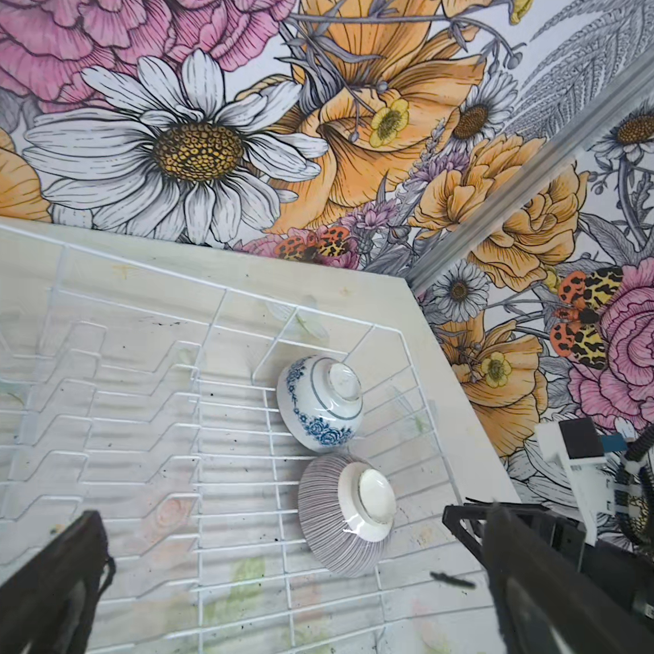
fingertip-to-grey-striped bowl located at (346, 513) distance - 30.1 centimeters
